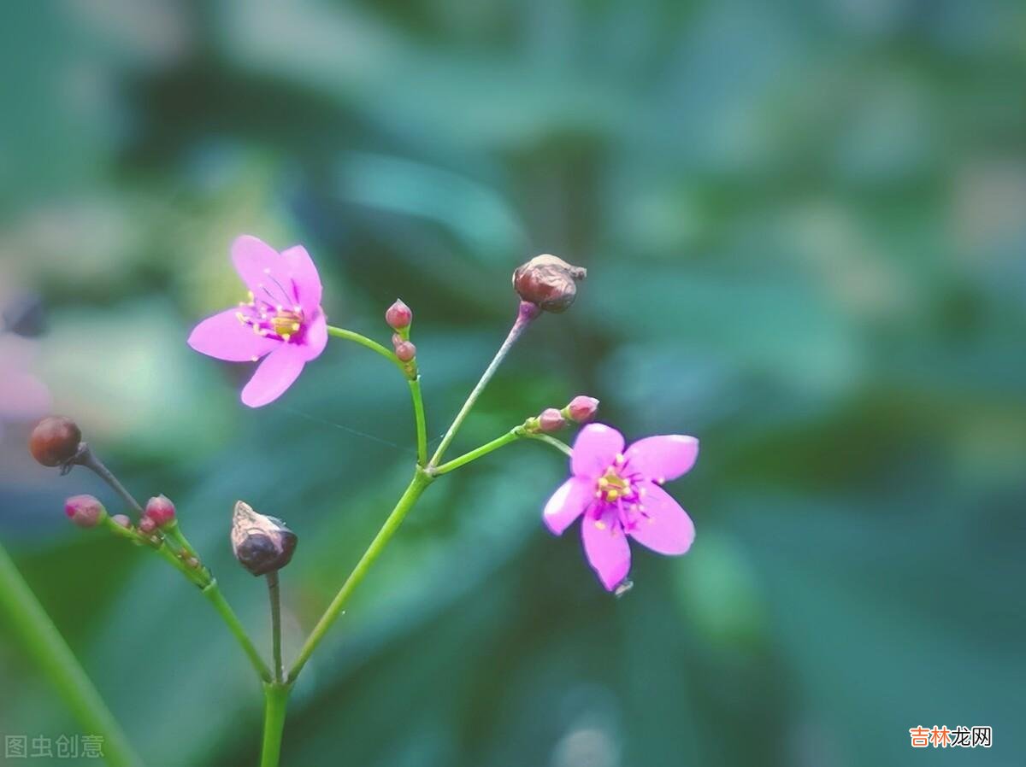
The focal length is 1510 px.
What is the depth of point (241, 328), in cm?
10.9
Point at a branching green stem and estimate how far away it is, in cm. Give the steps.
Location: (362, 568)
Endpoints: (288, 679), (426, 471)
Apparent size = √((426 − 288)² + (679 − 471)²) = 250 px
Real size ≈ 1.6 cm
Distance from the camera = focal length × real size / apparent size = 1510 × 1.6 / 250 = 9.7 cm
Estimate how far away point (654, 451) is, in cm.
10.5
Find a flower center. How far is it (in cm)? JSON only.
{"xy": [271, 318], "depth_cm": 11.2}
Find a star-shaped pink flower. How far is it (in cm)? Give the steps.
Location: (268, 319)
Endpoints: (252, 405), (283, 251)
Apparent size = √((283 − 252)² + (405 − 251)²) = 157 px
Real size ≈ 1.1 cm
Distance from the camera = focal length × real size / apparent size = 1510 × 1.1 / 157 = 10.6 cm
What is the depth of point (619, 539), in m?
0.105
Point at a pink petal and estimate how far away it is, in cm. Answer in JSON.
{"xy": [229, 338], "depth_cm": 10.8}
